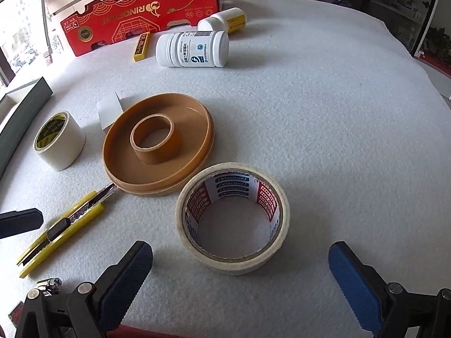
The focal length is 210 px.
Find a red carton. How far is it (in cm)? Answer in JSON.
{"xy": [127, 19], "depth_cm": 22.8}
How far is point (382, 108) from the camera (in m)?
0.17
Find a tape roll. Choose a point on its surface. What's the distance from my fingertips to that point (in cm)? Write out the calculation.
Where the fingertips would meet: pixel (241, 240), depth ≈ 12.9 cm
Tape roll: pixel (219, 181), depth ≈ 10.9 cm
Forward = object depth − fingertip depth = 10.9 − 12.9 = -2.0 cm
Right of the fingertips ≈ -1.2 cm
Down from the fingertips ≈ -3.7 cm
Total distance = √(forward² + right² + down²) = √((-2.0)² + (-1.2)² + (-3.7)²) = 4.4 cm
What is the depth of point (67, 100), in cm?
19.0
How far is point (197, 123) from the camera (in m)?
0.14
